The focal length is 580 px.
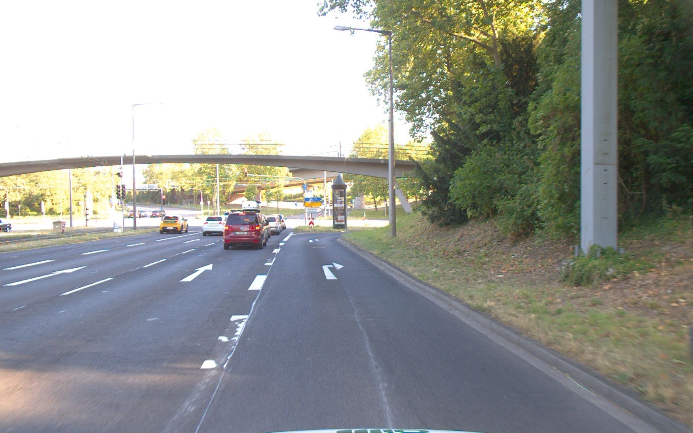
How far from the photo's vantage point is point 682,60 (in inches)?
491

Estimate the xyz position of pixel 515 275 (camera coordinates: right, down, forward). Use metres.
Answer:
(3.35, 1.21, 11.91)

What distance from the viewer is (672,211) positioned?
459 inches

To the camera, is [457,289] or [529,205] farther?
[529,205]

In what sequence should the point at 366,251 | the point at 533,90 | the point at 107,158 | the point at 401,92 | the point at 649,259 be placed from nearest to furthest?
the point at 649,259
the point at 366,251
the point at 533,90
the point at 401,92
the point at 107,158

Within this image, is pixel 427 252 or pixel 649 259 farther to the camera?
pixel 427 252

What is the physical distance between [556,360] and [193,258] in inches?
648

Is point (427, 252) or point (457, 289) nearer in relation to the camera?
point (457, 289)

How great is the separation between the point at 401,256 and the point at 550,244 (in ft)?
17.5

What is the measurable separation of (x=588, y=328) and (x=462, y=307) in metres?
2.78

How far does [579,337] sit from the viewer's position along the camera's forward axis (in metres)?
6.38

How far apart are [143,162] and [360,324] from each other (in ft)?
167

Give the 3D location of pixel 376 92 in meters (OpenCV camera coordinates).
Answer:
(1.92, -9.18, 46.57)

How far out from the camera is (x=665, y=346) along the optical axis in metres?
5.63

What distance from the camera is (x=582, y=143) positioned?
11908 millimetres

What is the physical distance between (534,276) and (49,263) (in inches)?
613

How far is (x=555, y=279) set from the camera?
424 inches

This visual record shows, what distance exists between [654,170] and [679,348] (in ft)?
25.6

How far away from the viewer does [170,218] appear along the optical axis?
152 ft

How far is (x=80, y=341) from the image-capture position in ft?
23.9

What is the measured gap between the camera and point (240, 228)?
25.7 meters

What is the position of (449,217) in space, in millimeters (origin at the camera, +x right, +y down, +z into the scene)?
(3971, 180, 23830)

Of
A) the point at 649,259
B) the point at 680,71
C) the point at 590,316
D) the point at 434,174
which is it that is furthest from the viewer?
the point at 434,174
